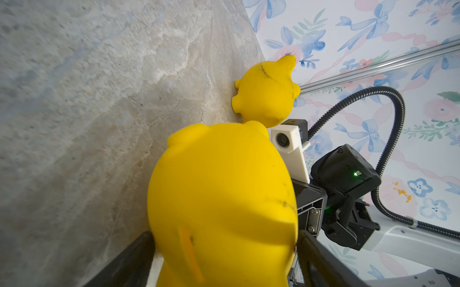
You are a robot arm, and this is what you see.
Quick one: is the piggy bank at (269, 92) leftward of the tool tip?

no

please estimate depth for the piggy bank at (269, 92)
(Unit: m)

Somewhere near 0.249 m.

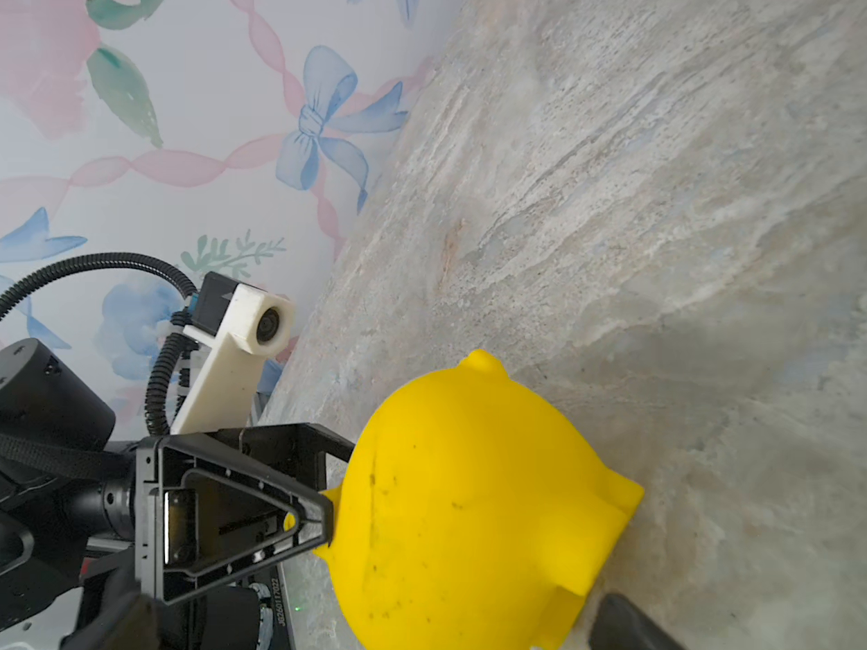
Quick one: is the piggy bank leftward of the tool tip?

no

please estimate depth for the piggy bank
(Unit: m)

Somewhere near 0.147 m.

